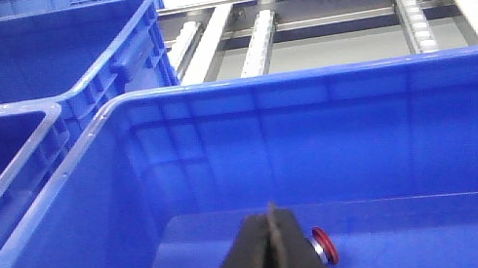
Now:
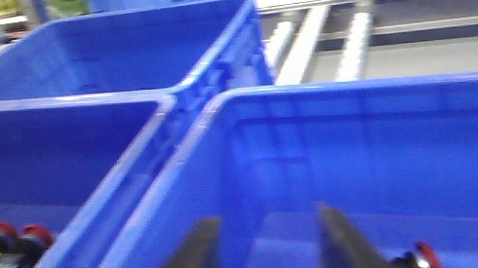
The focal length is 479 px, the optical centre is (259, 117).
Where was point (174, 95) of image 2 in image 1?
[60, 103]
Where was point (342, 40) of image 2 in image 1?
[247, 38]
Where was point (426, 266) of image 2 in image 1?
[322, 250]
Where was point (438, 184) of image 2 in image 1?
[331, 172]
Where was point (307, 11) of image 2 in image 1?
[212, 10]
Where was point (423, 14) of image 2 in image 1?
[322, 9]
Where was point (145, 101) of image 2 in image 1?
[30, 112]
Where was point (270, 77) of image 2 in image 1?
[172, 78]
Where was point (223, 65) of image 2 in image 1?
[118, 69]
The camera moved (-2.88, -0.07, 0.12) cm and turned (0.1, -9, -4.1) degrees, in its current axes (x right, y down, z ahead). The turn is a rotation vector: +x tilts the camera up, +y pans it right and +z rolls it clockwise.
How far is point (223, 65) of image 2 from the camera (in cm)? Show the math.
In image 1: (118, 69)
Lens distortion: small
Corrected for the turn = (118, 69) rotated by (-0.1, 9, 4.1) degrees = (200, 64)
Shift in x = 200 − 223 = -23 px
Pixels from centre = 200 − 259 = -59 px
Depth = (focal length × move right − pixels from centre × move ahead) ÷ shift = (479 × (-2.88) − (-59) × 0.12) ÷ (-23) = (-1379.52 − (-7.08)) ÷ (-23) = -1372.44 ÷ (-23) = 59.7 cm
